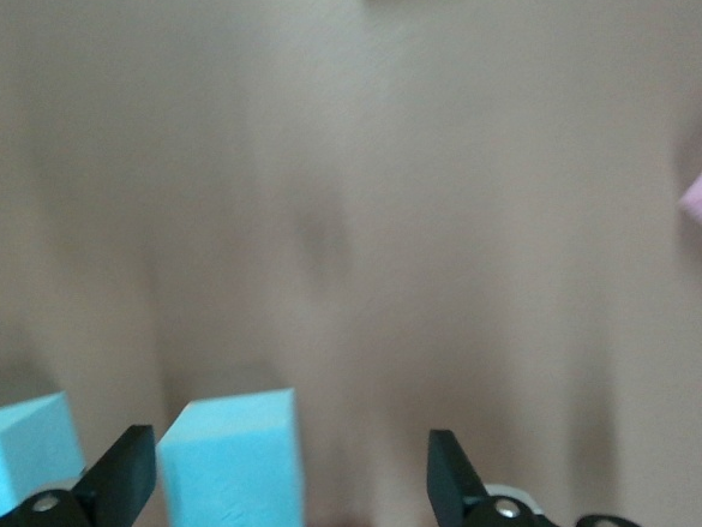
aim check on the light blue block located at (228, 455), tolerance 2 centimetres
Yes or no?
No.
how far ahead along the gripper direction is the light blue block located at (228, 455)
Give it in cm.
4.5 centimetres.
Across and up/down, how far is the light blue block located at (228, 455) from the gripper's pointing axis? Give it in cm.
Left: 3.2 centimetres, down: 2.3 centimetres.
